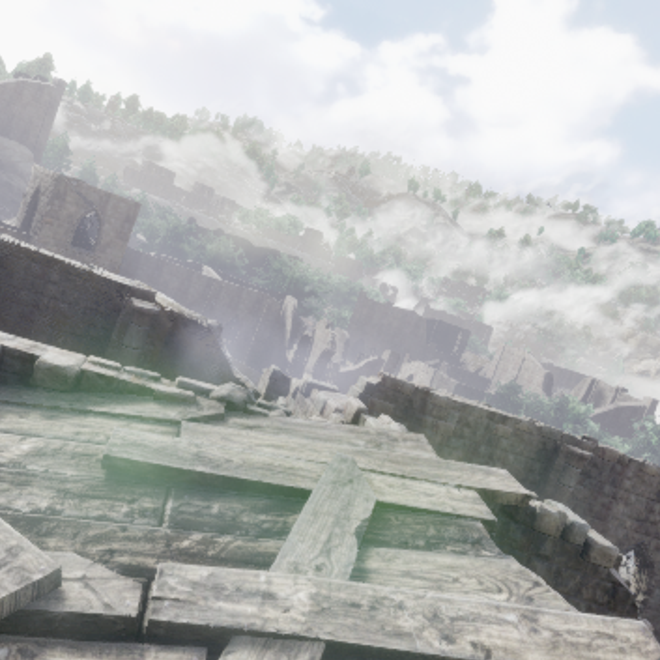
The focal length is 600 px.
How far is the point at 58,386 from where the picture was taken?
7.58 metres

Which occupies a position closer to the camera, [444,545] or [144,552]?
[144,552]

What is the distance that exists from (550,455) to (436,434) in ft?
13.7

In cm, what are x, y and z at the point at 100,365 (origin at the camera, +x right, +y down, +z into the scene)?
(-323, 49, 814)

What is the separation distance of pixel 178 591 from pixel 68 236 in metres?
37.9

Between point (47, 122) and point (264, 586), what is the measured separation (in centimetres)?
8375

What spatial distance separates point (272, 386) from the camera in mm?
18168

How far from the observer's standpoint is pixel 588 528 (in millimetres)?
9939

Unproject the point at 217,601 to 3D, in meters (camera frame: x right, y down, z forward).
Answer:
(-0.89, 2.09, 4.72)

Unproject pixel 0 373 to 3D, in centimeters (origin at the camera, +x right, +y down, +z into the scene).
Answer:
(-430, 56, 750)

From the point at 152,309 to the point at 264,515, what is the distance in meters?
11.4

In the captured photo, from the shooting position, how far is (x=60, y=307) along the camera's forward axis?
1638 cm

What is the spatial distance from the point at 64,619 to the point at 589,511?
829 inches

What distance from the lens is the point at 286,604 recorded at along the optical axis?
4.84 m

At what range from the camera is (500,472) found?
8421 mm

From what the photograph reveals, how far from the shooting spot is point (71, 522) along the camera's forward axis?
544 centimetres

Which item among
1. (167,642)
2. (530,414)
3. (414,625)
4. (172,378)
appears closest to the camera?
(167,642)

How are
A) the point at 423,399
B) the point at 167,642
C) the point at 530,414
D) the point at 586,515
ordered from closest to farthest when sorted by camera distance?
1. the point at 167,642
2. the point at 423,399
3. the point at 586,515
4. the point at 530,414

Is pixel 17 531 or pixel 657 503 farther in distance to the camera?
pixel 657 503

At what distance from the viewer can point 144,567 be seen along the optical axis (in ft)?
16.8

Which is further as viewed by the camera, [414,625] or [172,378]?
[172,378]

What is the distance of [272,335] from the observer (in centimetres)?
5852

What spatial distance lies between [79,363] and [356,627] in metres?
4.99
